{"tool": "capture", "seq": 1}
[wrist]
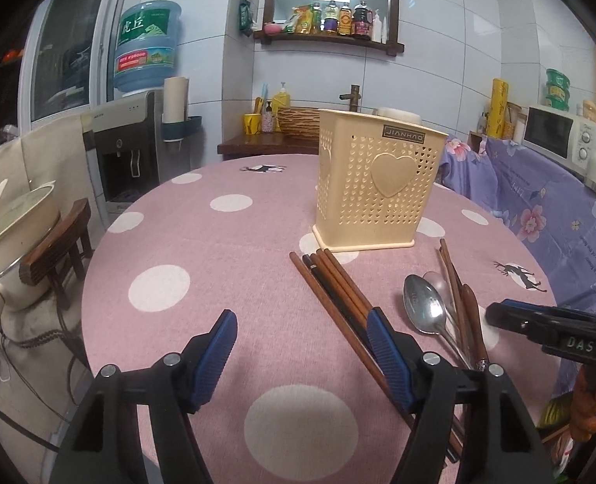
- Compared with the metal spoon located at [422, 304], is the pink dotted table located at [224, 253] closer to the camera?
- Nope
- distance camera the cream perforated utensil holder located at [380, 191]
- I'd estimate 9.5 inches.
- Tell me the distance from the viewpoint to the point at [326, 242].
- Estimated at 10.9 inches.
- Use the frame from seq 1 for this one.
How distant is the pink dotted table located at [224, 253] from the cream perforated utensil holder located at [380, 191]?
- It comes to 7.3 inches.
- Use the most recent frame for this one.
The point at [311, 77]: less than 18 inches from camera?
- Nope
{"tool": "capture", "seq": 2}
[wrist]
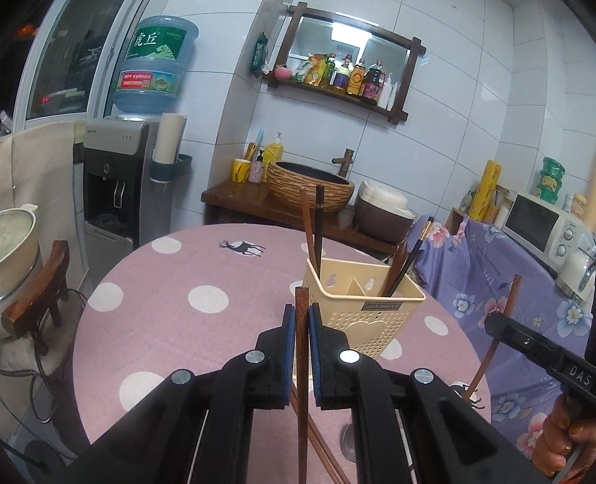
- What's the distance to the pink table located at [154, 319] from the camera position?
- Close to 11.6 inches.
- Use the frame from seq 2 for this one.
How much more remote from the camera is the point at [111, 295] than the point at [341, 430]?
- The point at [111, 295] is 3.0 inches farther back.
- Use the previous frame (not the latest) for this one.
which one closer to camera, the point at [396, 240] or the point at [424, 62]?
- It looks like the point at [396, 240] is nearer.
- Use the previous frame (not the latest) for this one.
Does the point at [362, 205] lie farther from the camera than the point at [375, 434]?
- Yep
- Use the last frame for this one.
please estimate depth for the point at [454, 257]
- It's about 34.2 inches away.
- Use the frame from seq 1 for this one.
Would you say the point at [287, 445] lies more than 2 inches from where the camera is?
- Yep
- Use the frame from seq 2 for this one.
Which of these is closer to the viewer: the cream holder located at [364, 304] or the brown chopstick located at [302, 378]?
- The nearer one is the brown chopstick.
